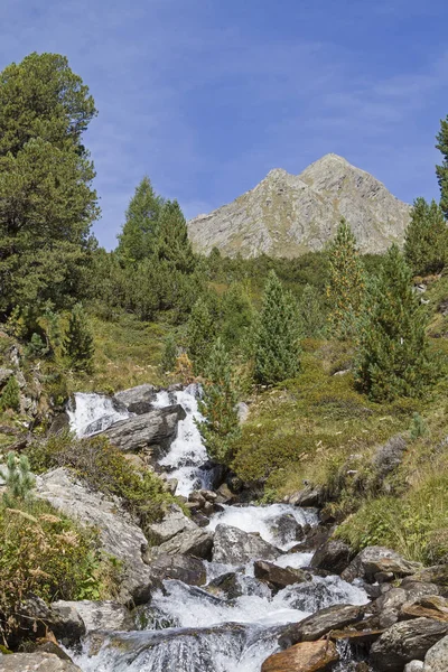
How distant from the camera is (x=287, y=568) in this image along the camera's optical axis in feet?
30.6

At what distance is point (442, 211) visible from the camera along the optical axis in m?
40.8

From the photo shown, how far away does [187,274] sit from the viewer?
140ft

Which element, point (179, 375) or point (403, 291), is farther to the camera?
point (179, 375)

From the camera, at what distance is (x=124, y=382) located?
25984 millimetres

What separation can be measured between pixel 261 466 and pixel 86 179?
2206 centimetres

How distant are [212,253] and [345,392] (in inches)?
1848

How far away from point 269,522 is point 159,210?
45.5 meters

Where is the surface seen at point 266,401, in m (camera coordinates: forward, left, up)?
(21.28, -1.68, -2.62)

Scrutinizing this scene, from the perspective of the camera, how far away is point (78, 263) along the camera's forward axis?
30406mm

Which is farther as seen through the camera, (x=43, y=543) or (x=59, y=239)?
(x=59, y=239)

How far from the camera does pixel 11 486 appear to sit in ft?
23.4

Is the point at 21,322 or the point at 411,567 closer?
the point at 411,567

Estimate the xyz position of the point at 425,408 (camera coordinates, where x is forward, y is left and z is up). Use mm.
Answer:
(17047, -6443, -2315)

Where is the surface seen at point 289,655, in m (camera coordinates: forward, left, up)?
(5.63, -0.69, -3.38)

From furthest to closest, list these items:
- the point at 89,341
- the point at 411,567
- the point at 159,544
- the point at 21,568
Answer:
the point at 89,341, the point at 159,544, the point at 411,567, the point at 21,568

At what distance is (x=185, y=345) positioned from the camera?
29141mm

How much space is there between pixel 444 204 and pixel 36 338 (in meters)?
32.4

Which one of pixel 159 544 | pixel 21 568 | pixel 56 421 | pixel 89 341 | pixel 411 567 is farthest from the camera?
pixel 89 341

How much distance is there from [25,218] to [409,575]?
24732 mm

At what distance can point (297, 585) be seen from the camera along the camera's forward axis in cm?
852

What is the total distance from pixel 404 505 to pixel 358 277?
22.3m

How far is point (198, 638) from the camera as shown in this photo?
6.35 metres
